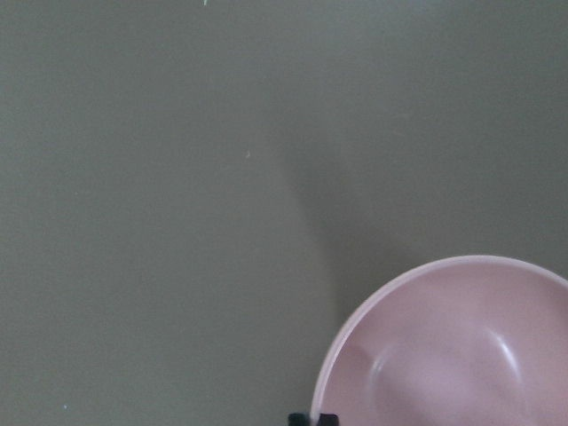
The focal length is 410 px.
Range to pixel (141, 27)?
211 millimetres
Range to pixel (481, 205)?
214 millimetres
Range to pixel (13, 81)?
207 millimetres
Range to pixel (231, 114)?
210 millimetres
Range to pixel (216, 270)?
206 millimetres
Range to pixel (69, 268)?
203 millimetres
